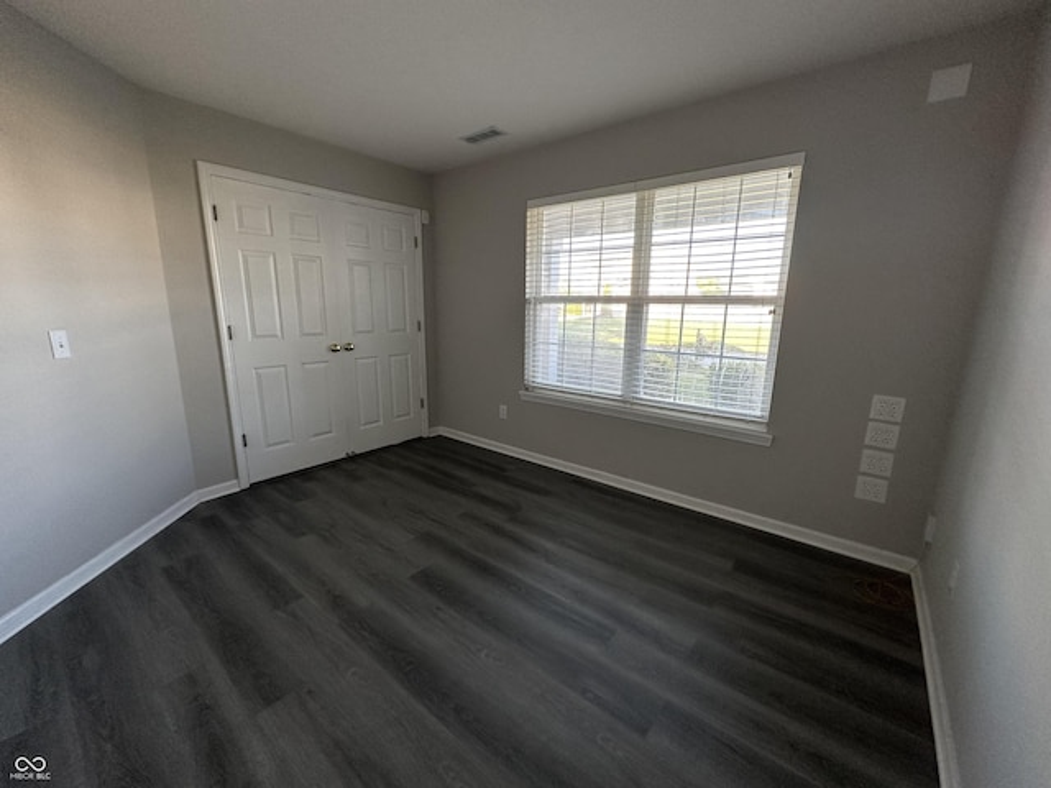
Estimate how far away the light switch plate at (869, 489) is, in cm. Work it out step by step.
Opposite edges: (855, 486), (887, 492)
True span ≈ 17.0 cm
Span in pixels = √((887 - 855)² + (492 - 486)²) = 33 px
Focal length ≈ 420 px
Depth = focal length · true span / span in pixels = 420 · 17.0 / 33 = 216.4 cm
